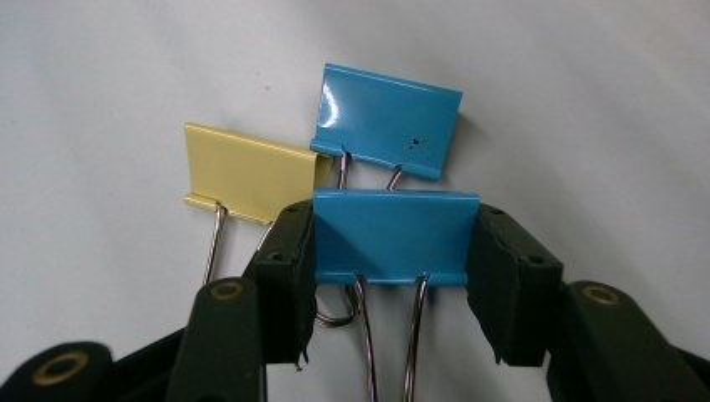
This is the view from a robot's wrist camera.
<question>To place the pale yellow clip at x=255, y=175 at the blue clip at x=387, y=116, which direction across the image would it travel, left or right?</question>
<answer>Right.</answer>
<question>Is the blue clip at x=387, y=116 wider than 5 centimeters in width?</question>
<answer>No.</answer>
